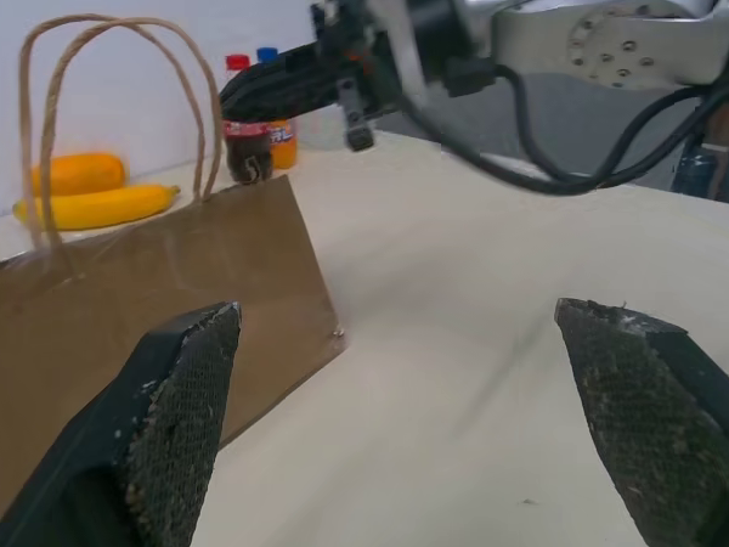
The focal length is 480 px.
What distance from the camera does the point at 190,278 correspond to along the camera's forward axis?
0.254 meters

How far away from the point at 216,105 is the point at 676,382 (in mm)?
282

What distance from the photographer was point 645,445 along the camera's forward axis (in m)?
0.073

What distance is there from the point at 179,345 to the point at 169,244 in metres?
0.187

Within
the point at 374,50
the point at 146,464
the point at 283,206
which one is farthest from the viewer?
the point at 283,206

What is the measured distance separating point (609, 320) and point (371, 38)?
0.184 m

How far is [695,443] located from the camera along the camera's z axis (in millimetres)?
63

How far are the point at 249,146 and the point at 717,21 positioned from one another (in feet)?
1.617

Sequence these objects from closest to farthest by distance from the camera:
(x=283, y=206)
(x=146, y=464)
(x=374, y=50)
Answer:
(x=146, y=464) → (x=374, y=50) → (x=283, y=206)

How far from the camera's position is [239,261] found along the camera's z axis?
27.4cm

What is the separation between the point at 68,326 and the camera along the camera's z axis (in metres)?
0.215

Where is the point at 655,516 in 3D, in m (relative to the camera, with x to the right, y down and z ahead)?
(0.043, 0.036, 0.071)

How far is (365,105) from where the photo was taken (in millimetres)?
241

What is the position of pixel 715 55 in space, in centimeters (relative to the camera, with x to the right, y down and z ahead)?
(16.1, -10.0, 21.8)

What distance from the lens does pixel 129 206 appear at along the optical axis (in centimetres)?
52.9

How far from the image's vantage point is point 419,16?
224mm

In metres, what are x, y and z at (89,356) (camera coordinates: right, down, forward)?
(-0.129, 0.039, 0.222)

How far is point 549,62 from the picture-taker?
242 millimetres

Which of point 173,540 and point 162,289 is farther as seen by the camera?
point 162,289

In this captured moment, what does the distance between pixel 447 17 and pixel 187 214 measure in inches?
6.35

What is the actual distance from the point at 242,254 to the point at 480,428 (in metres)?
0.168

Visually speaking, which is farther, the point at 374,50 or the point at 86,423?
the point at 374,50

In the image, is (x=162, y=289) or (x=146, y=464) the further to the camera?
(x=162, y=289)
